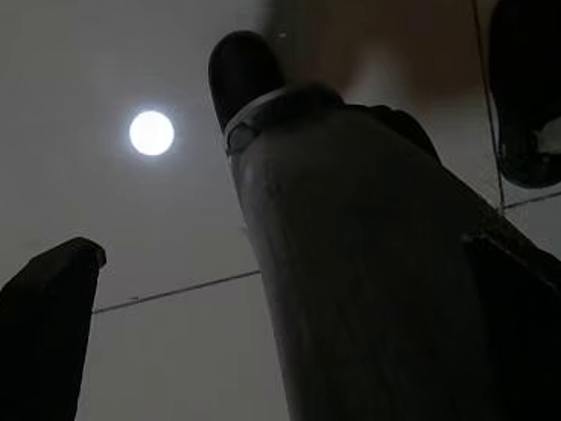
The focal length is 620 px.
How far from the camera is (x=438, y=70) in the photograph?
23.25 inches

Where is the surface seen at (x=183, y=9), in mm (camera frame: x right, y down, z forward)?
(-89, -184, 554)

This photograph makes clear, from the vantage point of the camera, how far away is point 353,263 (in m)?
0.140

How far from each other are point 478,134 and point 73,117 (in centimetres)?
39.4

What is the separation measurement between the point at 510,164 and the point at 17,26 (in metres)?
0.492

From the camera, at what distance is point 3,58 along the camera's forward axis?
550 mm

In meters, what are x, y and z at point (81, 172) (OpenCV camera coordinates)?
(-0.197, -0.038, 0.598)

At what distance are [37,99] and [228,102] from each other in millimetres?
186

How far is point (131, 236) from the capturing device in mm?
631

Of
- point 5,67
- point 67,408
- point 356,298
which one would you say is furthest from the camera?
point 5,67

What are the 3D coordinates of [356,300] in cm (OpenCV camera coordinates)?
(1.5, 1.8, 13.0)

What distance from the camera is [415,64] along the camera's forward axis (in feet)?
1.923

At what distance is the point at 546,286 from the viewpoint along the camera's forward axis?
3.51 inches

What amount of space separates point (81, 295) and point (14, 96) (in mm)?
529

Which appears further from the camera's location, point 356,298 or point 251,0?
point 251,0

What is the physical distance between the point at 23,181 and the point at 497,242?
57.3 cm

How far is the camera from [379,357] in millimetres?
116

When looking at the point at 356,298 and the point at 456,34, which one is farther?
the point at 456,34

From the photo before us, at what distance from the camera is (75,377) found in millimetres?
97

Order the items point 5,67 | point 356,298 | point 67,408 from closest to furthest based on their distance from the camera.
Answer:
1. point 67,408
2. point 356,298
3. point 5,67

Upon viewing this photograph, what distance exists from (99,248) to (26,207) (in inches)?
21.39

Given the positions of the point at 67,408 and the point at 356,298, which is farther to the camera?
the point at 356,298

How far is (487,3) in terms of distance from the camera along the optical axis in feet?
1.872
